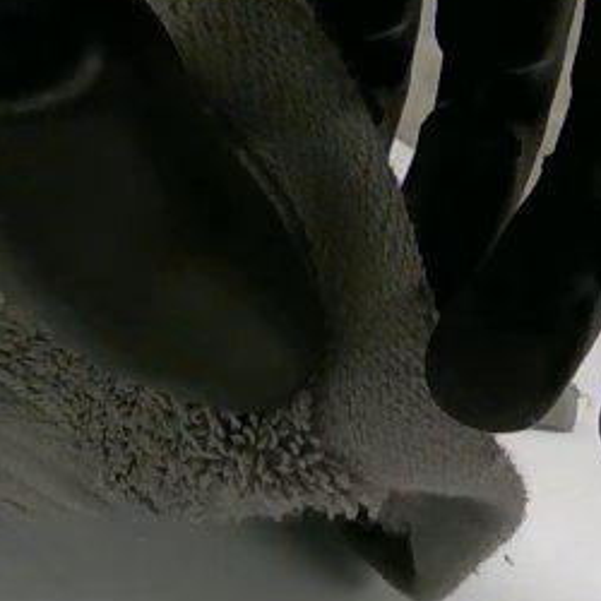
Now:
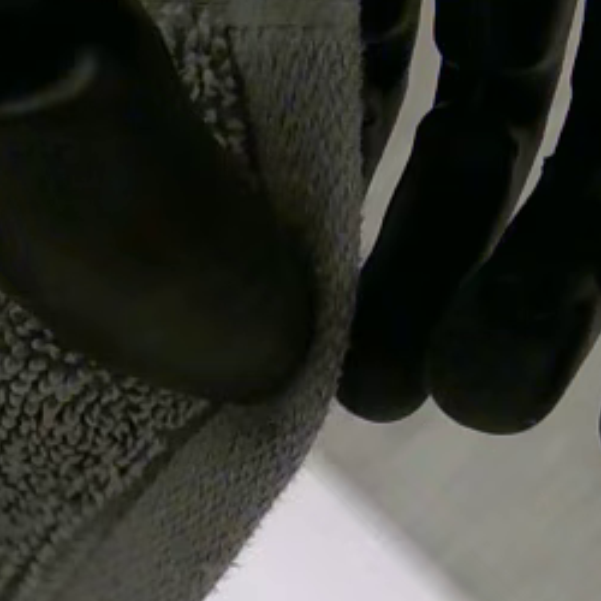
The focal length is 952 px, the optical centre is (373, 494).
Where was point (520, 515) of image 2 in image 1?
out of view
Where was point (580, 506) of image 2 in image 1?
out of view
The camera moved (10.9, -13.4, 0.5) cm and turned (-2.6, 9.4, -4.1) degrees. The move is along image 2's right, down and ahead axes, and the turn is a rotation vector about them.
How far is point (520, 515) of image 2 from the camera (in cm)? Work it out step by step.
In image 1: out of view, so can't triangulate
Depth by eye ≈ 60.9 cm
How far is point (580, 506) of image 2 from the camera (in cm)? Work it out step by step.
In image 1: out of view, so can't triangulate
Depth by eye ≈ 59.2 cm
